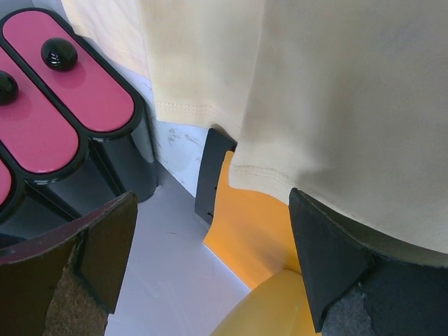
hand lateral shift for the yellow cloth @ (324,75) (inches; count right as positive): 1.7
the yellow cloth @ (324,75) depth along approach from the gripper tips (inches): 0.4
